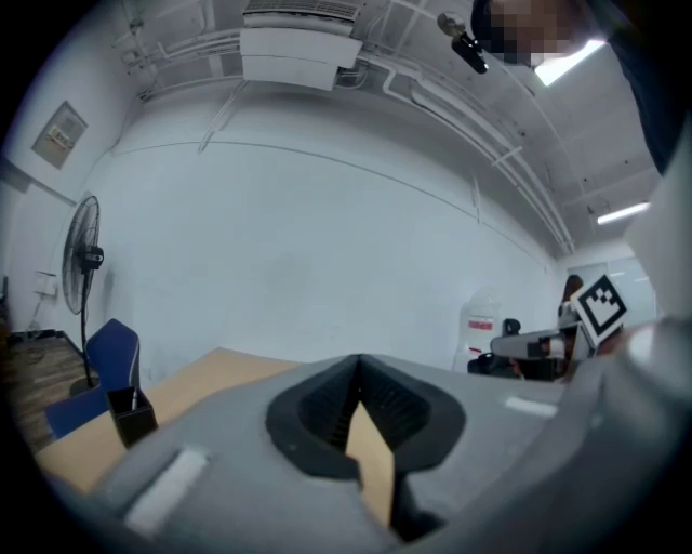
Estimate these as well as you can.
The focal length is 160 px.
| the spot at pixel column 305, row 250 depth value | 92.5 cm |
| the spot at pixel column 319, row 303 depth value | 90.7 cm |
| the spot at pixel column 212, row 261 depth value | 76.6 cm |
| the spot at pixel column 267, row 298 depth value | 83.2 cm |
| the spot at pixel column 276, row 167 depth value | 93.8 cm |
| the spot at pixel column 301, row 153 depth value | 100.2 cm |
